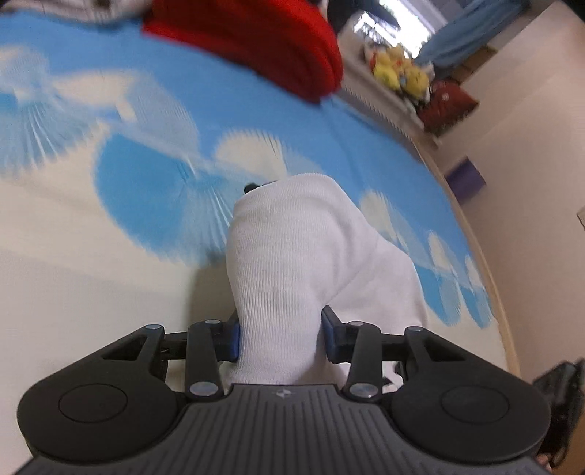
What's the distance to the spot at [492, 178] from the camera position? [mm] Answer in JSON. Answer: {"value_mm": 1185}
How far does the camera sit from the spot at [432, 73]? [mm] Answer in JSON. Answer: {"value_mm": 1394}
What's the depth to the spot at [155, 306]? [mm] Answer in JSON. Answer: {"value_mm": 214}
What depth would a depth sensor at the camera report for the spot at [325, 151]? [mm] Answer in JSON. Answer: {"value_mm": 599}
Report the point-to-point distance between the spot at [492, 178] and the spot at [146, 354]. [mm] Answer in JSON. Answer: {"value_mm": 1693}
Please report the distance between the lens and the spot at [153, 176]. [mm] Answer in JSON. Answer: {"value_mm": 290}
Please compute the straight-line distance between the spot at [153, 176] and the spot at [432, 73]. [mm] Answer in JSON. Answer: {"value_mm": 1930}
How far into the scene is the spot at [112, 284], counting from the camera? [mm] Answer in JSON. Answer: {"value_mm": 198}
